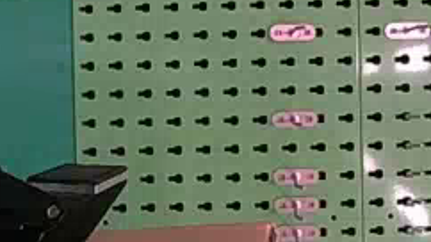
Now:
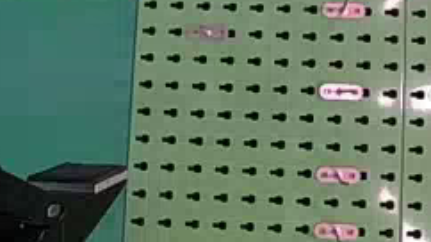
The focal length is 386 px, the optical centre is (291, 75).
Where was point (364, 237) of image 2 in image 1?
[324, 180]
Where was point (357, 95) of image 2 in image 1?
[309, 35]
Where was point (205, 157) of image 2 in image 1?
[155, 110]
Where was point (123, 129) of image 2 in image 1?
[67, 86]
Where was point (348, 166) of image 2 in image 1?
[304, 109]
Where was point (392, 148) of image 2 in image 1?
[349, 88]
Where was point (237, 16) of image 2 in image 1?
out of view
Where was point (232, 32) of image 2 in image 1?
out of view
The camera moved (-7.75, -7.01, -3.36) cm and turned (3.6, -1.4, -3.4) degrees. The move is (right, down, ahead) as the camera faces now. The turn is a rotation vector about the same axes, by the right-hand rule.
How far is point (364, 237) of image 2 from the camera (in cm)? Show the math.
In image 1: (324, 180)
Lens distortion: small
With the camera's turn undone = (324, 180) rotated by (-3.6, 1.4, 3.4) degrees = (327, 209)
Parallax in x = 327 − 364 = -37 px
Pixels from centre = 327 − 291 = 36 px
Depth = (focal length × move right − pixels from centre × move ahead) ÷ parallax = (386 × (-7.75) − 36 × (-3.36)) ÷ (-37) = (-2991.5 − (-120.96)) ÷ (-37) = -2870.54 ÷ (-37) = 77.6 cm
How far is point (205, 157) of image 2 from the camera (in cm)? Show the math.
In image 1: (155, 110)
Lens distortion: small
With the camera's turn undone = (155, 110) rotated by (-3.6, 1.4, 3.4) degrees = (162, 126)
Parallax in x = 162 − 205 = -43 px
Pixels from centre = 162 − 291 = -129 px
Depth = (focal length × move right − pixels from centre × move ahead) ÷ parallax = (386 × (-7.75) − (-129) × (-3.36)) ÷ (-43) = (-2991.5 − 433.44) ÷ (-43) = -3424.94 ÷ (-43) = 79.6 cm
